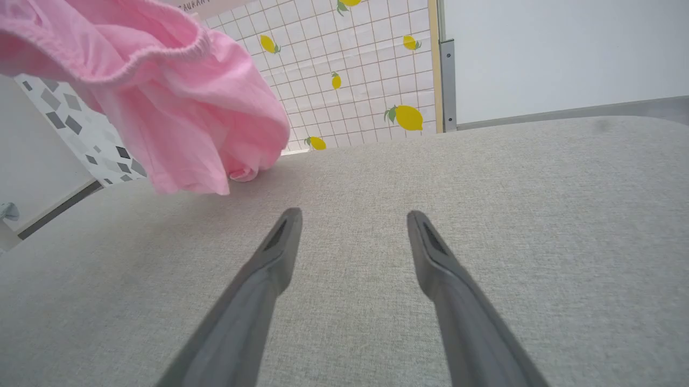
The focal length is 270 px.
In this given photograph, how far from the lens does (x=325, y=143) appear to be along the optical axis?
890 mm

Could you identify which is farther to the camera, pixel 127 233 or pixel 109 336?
pixel 127 233

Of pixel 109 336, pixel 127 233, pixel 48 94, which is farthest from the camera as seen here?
pixel 48 94

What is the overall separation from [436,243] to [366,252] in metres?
0.121

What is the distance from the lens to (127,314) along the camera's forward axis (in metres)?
0.215

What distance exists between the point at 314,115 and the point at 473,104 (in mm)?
523

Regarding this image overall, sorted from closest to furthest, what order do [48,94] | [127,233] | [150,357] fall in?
[150,357], [127,233], [48,94]

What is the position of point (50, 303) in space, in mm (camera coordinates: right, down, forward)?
(-299, 115, 255)

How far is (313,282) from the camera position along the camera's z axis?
19.5cm

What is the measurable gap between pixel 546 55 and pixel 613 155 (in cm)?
70.2

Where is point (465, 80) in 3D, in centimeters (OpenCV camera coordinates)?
(38.6, -35.3, 83.5)

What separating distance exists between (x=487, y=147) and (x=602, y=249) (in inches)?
6.10

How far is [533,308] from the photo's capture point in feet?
0.484

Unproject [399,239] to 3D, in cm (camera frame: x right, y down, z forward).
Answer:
(4.4, 3.8, 21.0)

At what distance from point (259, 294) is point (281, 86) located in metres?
0.832

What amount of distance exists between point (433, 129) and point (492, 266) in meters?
0.661

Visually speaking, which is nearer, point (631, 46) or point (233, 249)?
point (233, 249)

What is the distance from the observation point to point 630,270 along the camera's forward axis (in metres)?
0.153

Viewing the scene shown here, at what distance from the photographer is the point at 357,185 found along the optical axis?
0.283m

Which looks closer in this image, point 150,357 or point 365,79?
point 150,357

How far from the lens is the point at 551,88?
0.791 meters

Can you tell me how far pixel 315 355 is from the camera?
154 mm

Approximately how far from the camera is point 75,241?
35.5 cm
